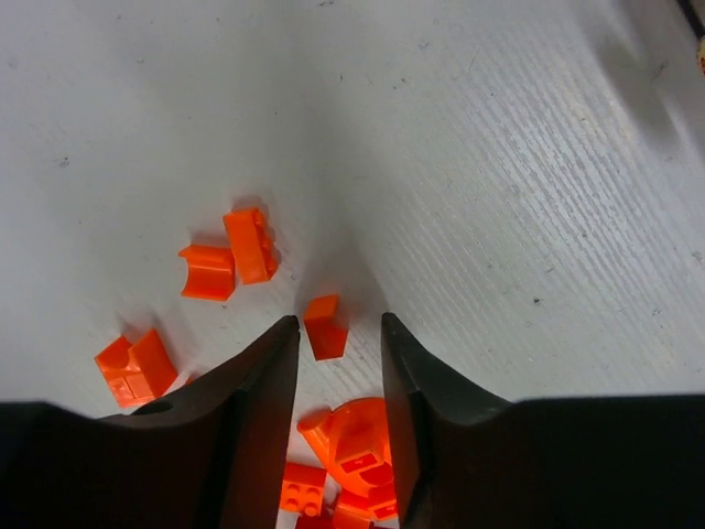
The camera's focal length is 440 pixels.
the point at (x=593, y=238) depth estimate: 13 cm
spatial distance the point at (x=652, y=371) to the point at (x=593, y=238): 5 cm
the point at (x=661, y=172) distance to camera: 12 cm
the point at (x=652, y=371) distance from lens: 15 cm
